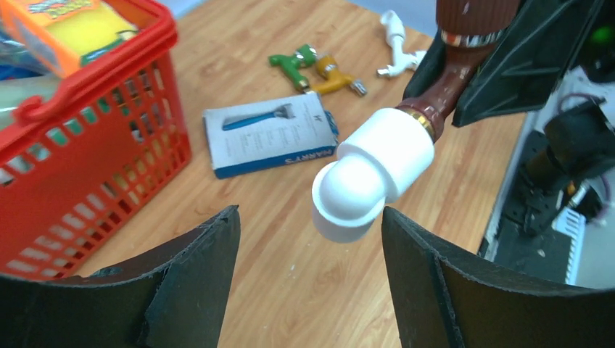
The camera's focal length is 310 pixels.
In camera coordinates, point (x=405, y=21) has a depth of 74 cm.
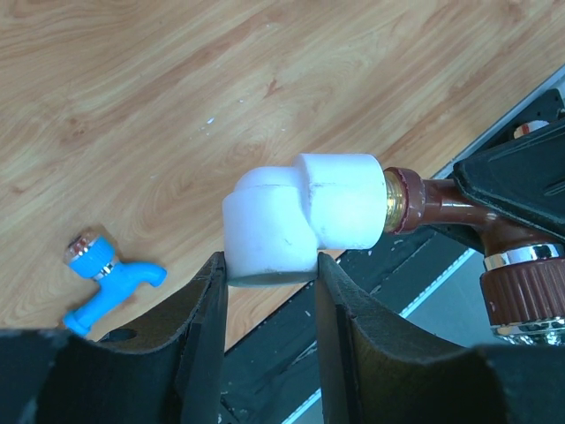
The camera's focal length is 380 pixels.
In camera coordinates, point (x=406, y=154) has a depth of 47 cm.
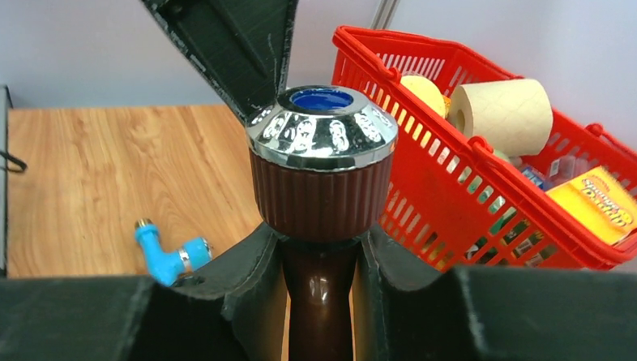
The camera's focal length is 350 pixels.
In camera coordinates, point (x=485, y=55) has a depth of 66 cm.
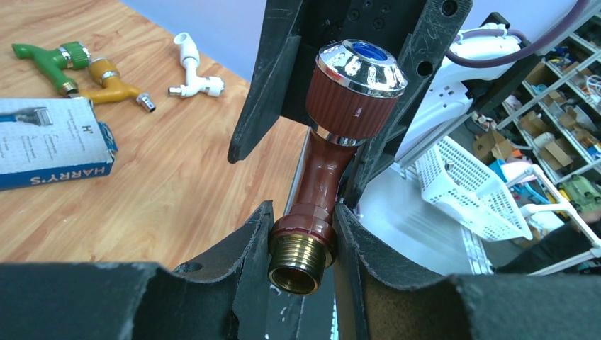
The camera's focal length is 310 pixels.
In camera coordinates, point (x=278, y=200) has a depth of 55 cm.
